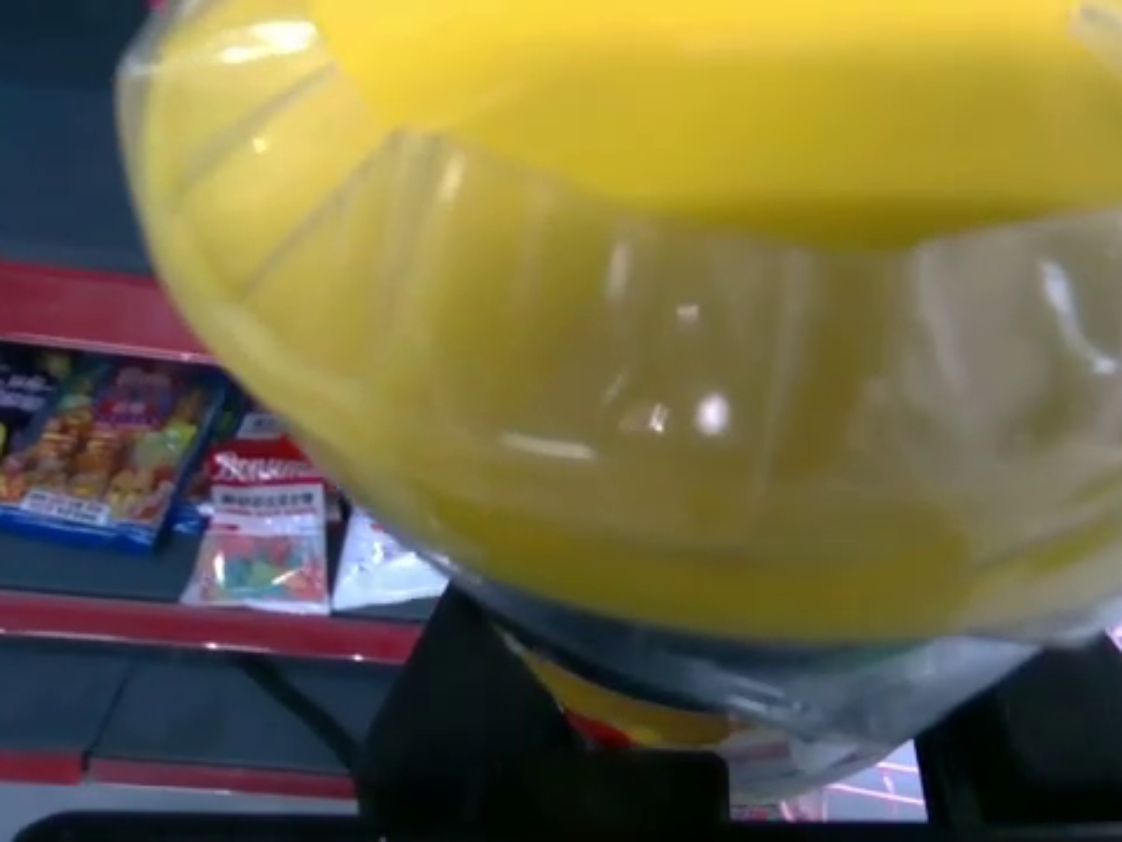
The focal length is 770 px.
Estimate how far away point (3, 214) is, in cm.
38.2
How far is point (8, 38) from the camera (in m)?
0.484
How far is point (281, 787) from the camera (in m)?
0.965
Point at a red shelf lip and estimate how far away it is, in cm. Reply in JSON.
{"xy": [1, 300], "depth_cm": 36.6}
